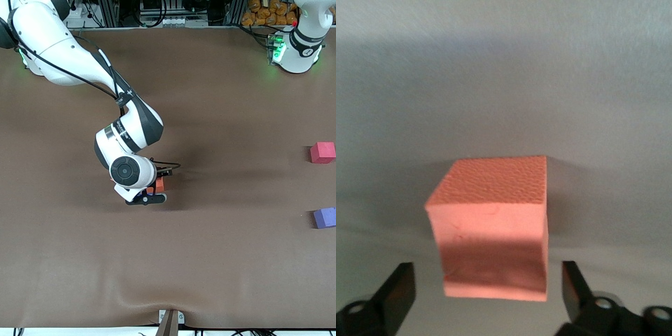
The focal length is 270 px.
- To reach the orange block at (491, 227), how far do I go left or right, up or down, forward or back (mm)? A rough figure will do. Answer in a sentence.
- You'd move 3mm right, 31mm up and 17mm back.
